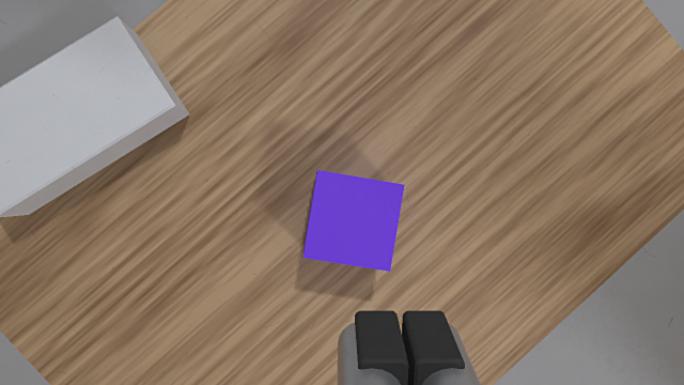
Is the block seen at [79, 116] left or right of the gripper, and by how much? No need to be exact.
Answer: That's 5 inches to the left.
Is the spot at [33, 164] left or right of the gripper, and by how much? No need to be exact.
Answer: That's 6 inches to the left.
Is the spot at [252, 217] left or right of the gripper, and by how much? No need to be exact.
Answer: That's 2 inches to the left.
Is the spot at [655, 37] left or right of the gripper, and by how much? No need to be exact.
Answer: That's 7 inches to the right.
The block seen at [353, 220] closer than 4 inches to the fingertips? True or false?
Answer: False.
